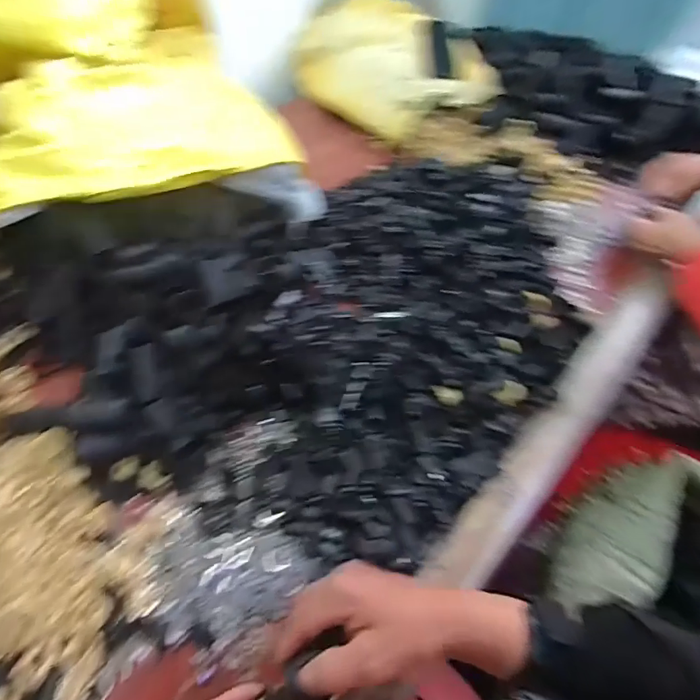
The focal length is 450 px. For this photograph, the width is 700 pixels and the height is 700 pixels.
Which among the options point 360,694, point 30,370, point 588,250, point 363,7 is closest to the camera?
point 360,694

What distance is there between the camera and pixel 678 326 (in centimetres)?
67.4

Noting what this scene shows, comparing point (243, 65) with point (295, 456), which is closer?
point (295, 456)

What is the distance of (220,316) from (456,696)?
1.349 feet

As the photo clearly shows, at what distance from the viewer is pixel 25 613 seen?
0.378m

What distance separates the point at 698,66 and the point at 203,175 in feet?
4.189

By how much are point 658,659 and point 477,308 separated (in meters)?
0.380

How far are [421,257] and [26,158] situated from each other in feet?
1.858

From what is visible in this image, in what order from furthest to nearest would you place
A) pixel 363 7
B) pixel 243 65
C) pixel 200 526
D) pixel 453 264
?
pixel 243 65
pixel 363 7
pixel 453 264
pixel 200 526

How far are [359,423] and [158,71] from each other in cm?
60.4

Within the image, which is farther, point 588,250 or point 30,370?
point 588,250

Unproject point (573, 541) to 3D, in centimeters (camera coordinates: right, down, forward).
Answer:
(20.8, 17.7, 49.5)

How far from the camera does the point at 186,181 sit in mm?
585

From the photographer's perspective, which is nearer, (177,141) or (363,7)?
(177,141)

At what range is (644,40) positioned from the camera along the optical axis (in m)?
1.258

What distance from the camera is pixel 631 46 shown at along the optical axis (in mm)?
1297

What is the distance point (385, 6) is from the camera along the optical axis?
1033 millimetres

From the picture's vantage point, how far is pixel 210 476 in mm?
483

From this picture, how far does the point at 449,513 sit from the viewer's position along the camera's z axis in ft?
1.575

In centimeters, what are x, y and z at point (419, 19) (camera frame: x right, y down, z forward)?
(16.1, -79.0, 101.0)

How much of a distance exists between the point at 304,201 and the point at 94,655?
562 mm

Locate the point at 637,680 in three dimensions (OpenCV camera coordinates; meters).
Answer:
(0.180, 0.208, 0.351)

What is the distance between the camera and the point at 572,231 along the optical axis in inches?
30.50
